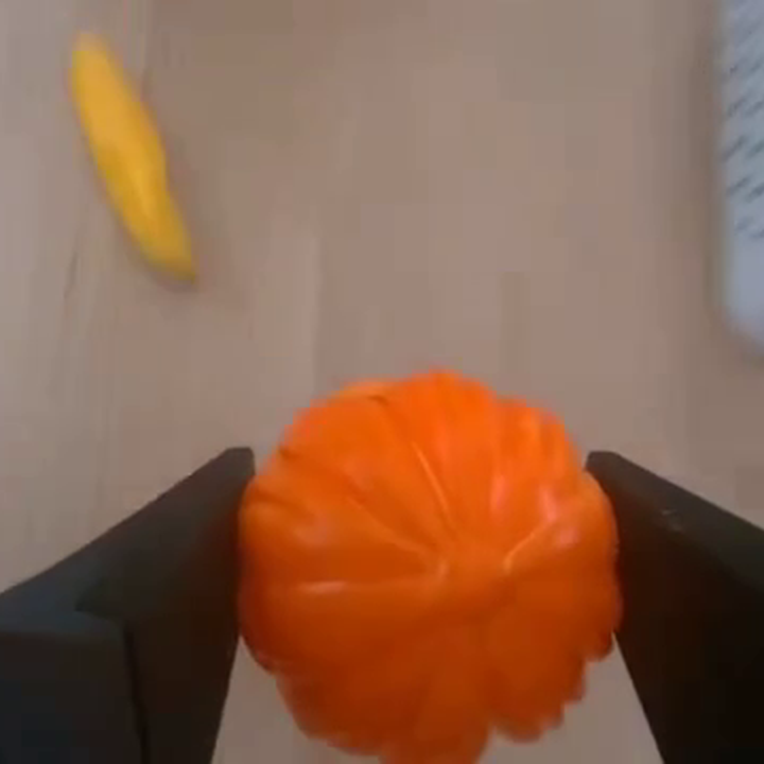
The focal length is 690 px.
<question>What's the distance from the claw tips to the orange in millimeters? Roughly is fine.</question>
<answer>about 28 millimeters</answer>
